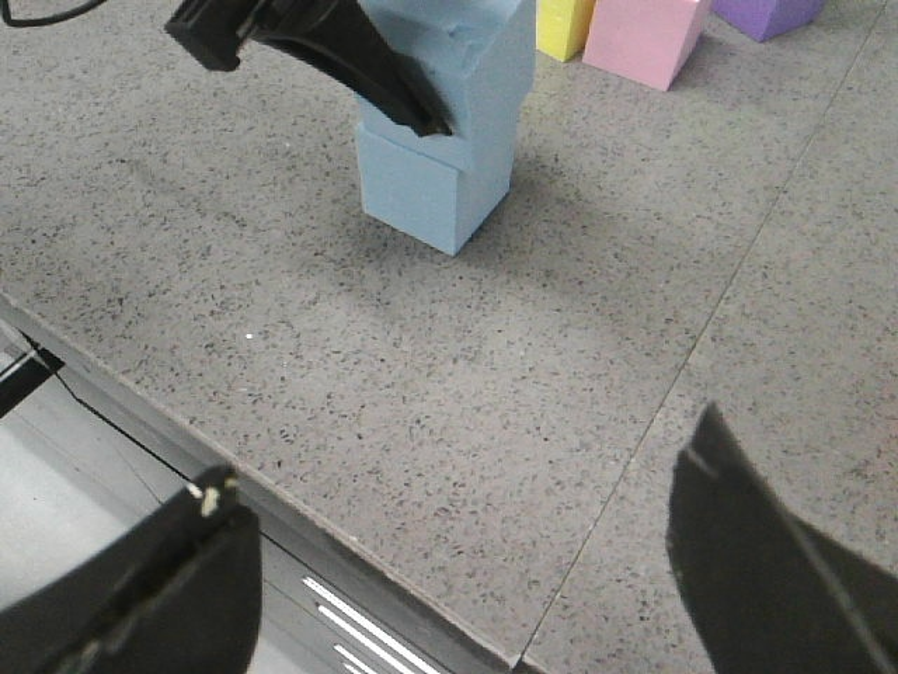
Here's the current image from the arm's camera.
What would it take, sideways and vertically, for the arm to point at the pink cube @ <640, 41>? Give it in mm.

right: 116 mm, then up: 82 mm

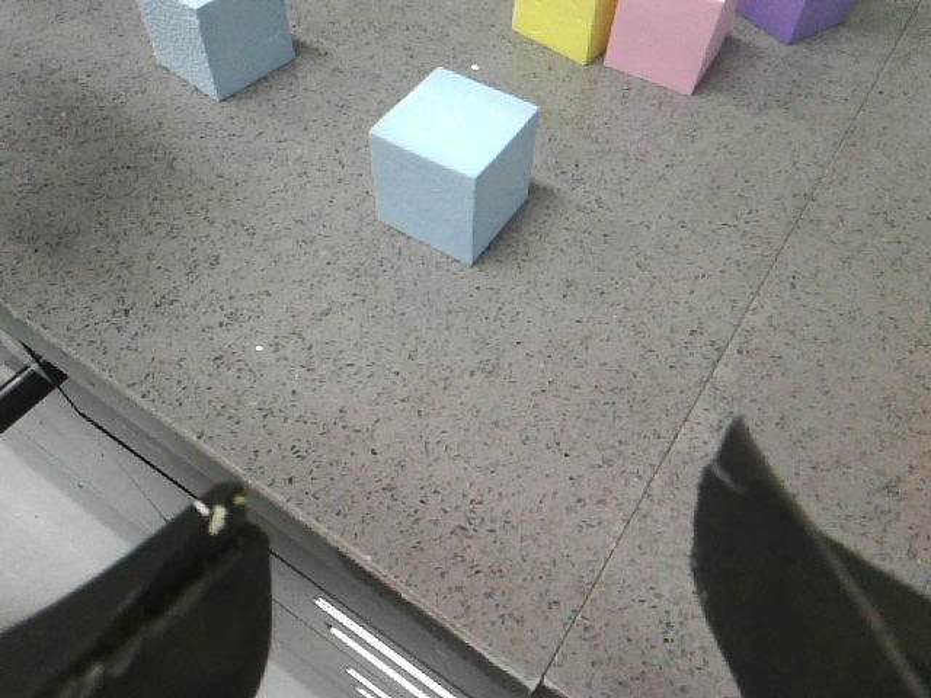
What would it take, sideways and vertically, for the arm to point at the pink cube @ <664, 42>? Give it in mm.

right: 116 mm, then up: 82 mm

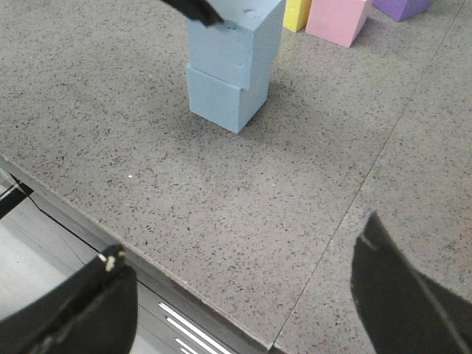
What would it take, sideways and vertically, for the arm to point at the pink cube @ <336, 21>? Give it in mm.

right: 116 mm, then up: 82 mm

